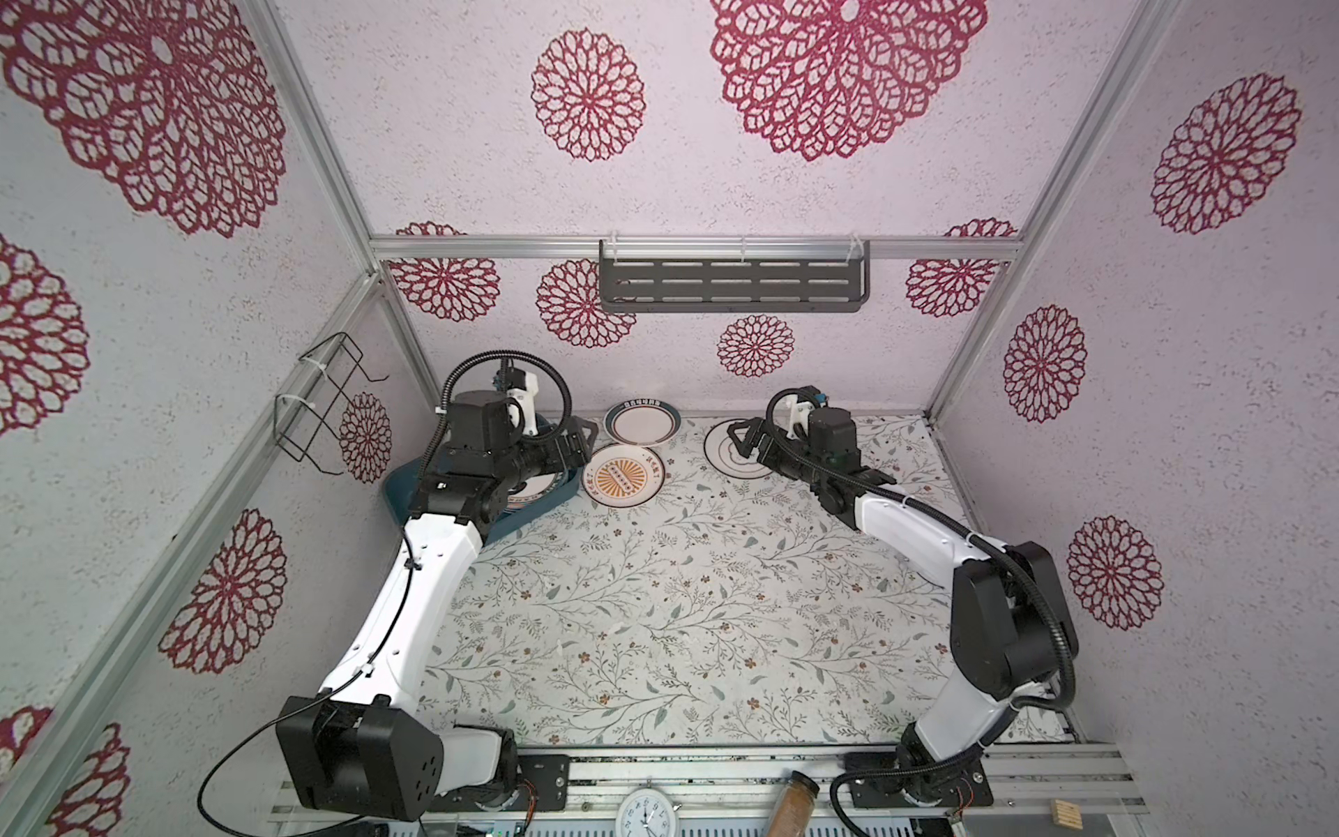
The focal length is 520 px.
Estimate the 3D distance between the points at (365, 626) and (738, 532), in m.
0.716
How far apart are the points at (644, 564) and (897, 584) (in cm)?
47.4
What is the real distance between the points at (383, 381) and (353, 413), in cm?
9.9
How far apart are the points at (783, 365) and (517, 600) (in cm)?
76.6
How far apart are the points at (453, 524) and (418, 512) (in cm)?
4.1
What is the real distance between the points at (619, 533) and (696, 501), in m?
0.175
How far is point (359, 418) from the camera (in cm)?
95.8
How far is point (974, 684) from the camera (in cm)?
51.3
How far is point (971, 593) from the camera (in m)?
0.484
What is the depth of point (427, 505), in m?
0.530
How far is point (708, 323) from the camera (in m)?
1.106
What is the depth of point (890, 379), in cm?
123.1
